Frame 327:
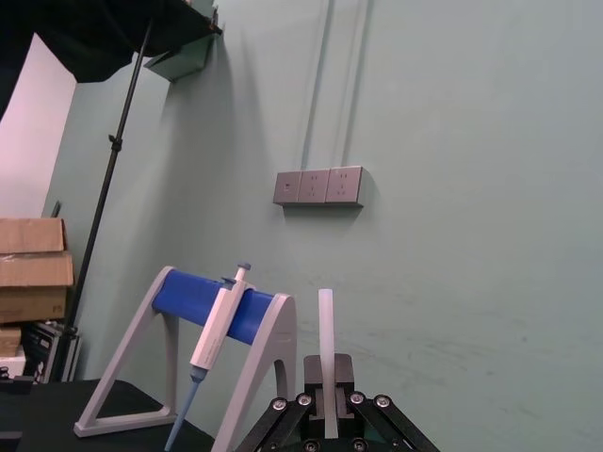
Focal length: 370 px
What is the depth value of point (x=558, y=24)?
The camera is 68.1 centimetres from point (x=558, y=24).
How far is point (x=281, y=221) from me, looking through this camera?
I'd estimate 102.4 centimetres.
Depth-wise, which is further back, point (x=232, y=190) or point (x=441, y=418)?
Point (x=232, y=190), it's more distant.
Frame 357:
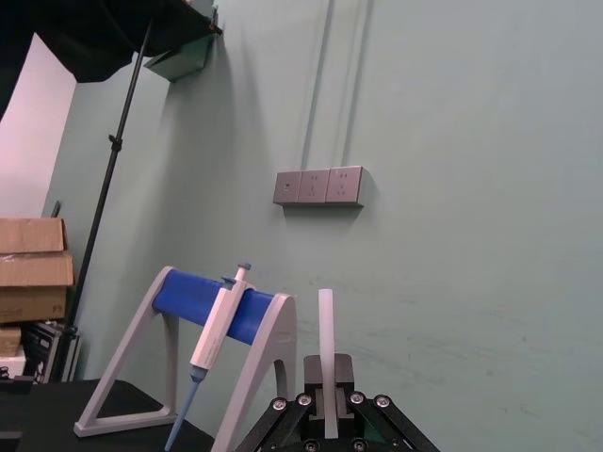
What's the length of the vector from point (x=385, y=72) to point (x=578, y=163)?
About 47.5 centimetres.
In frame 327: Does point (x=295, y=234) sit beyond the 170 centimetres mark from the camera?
nope
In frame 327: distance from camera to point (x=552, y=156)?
64.7 centimetres.
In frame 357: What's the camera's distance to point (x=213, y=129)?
Depth: 132.2 centimetres.
